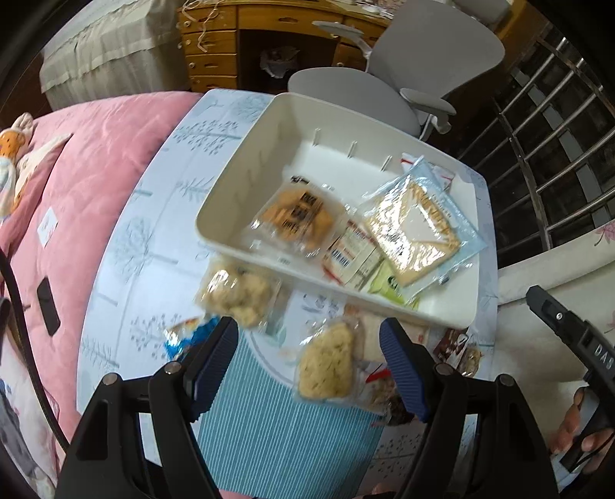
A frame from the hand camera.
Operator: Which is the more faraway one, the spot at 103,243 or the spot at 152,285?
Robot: Checking the spot at 103,243 against the spot at 152,285, the farther from the camera turns out to be the spot at 103,243.
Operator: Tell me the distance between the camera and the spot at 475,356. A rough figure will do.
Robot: The spot at 475,356 is at a depth of 264 mm.
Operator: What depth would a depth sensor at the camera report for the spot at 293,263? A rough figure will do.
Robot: The spot at 293,263 sits 271 mm from the camera.
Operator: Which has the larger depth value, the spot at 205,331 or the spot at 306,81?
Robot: Of the spot at 205,331 and the spot at 306,81, the camera is farther from the spot at 306,81.
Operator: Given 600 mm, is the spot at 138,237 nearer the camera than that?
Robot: yes
